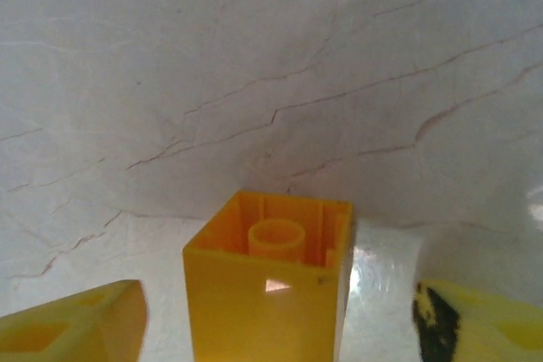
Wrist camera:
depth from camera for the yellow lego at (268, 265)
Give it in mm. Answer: 70
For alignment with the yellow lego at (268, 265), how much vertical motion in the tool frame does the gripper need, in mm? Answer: up by 23
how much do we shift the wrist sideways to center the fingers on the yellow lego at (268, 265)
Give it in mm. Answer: left by 2
